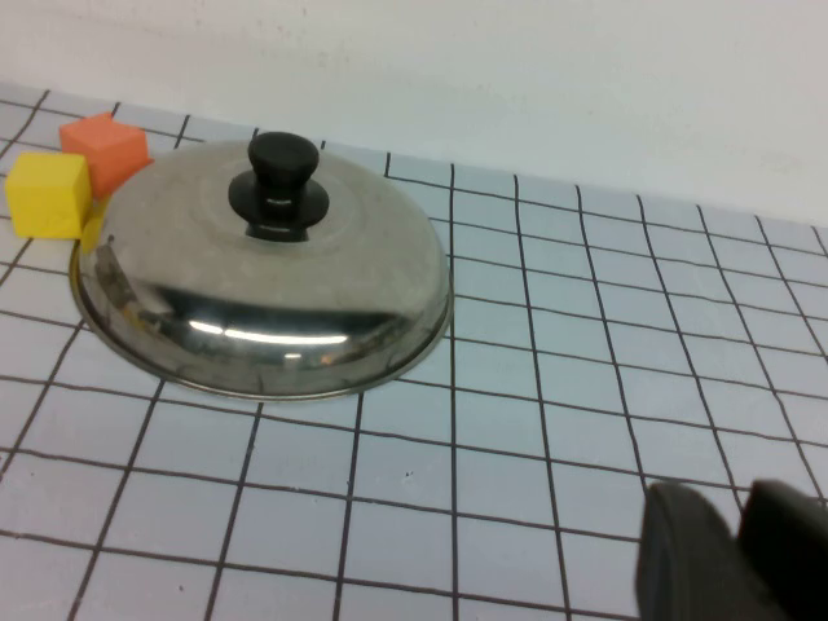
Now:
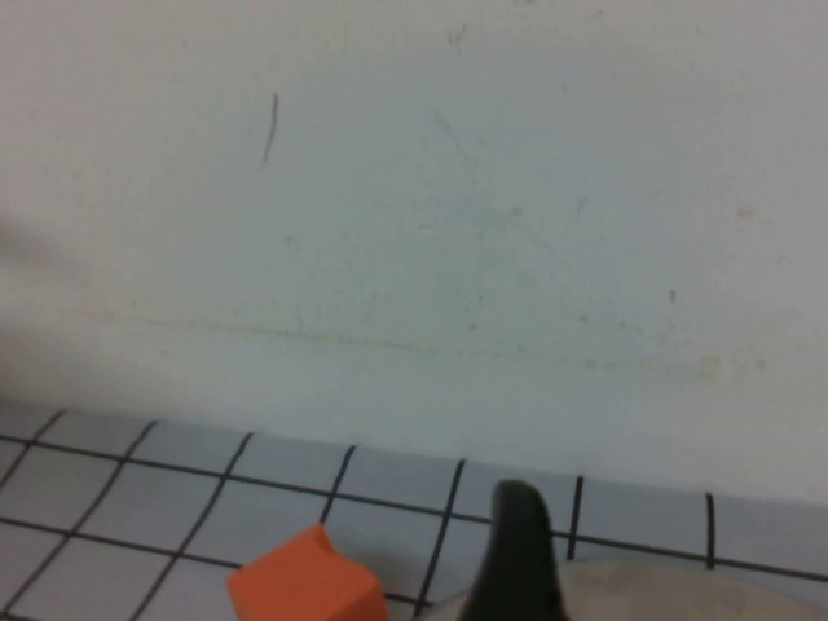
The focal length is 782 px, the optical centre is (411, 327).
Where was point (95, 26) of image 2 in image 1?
out of view
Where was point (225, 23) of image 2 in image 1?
out of view
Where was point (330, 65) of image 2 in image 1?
out of view
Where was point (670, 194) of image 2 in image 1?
out of view
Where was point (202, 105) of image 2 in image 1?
out of view
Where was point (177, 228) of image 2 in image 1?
out of view
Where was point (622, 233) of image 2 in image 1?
out of view
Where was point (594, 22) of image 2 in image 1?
out of view
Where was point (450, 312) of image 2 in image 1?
out of view
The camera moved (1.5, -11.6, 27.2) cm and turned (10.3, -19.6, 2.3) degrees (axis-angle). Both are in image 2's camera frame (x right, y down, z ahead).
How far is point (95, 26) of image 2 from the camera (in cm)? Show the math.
Same point in image 1: out of view, so can't triangulate
Estimated depth ≈ 26.1 cm
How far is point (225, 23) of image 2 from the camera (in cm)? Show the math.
Same point in image 1: out of view, so can't triangulate
Estimated depth ≈ 25.0 cm
